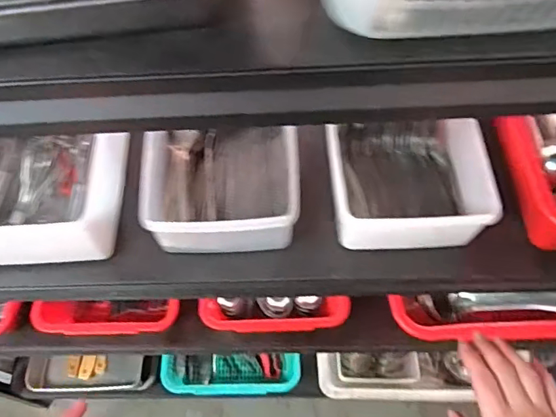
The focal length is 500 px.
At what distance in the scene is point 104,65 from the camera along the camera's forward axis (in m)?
0.308

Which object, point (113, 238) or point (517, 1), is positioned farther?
point (113, 238)

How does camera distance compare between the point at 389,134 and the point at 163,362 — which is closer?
the point at 389,134

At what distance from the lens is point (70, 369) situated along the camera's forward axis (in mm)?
1270

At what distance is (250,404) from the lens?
1480mm

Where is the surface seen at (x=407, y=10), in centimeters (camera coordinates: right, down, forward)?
(6.8, -10.4, 27.0)

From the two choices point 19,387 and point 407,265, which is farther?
point 19,387

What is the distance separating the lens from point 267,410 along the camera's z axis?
1477mm

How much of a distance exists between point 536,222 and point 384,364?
2.577 ft

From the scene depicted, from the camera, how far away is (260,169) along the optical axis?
647 millimetres

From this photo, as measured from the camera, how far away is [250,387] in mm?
1224

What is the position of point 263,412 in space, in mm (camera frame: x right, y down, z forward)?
(-42, 597, 1475)

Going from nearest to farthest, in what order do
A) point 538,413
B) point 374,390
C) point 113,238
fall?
point 538,413 < point 113,238 < point 374,390

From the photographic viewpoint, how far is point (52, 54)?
297mm

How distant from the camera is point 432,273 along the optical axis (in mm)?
619

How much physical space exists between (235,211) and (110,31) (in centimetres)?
34.5

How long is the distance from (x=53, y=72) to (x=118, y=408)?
133.7 centimetres

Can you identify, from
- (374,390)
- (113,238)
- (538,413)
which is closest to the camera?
(538,413)

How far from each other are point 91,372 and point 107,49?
3.823 ft

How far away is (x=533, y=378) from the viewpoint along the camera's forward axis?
0.495 m

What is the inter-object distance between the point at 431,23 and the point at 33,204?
519 mm

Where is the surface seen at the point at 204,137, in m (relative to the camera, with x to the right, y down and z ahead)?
(-0.096, -0.094, 0.659)

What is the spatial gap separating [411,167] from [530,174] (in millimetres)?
135
